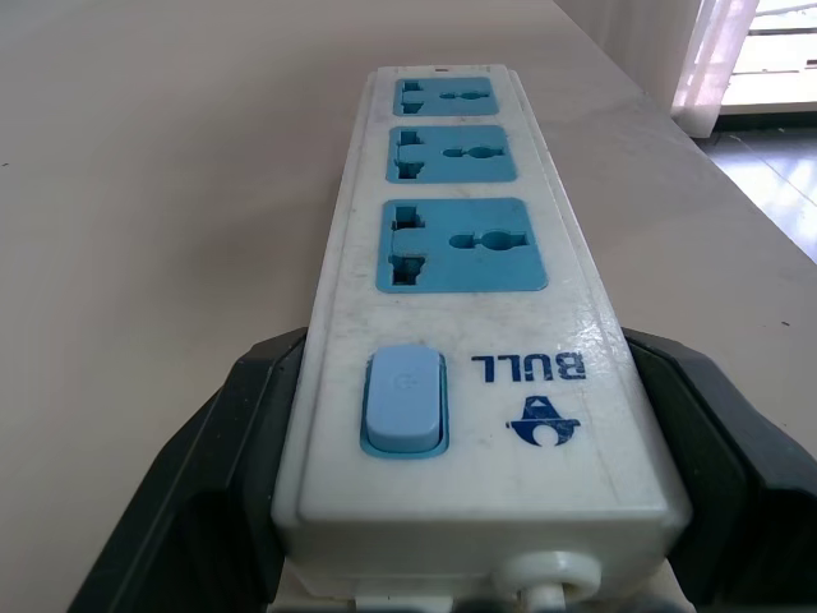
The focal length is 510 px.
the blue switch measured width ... 1.1 centimetres
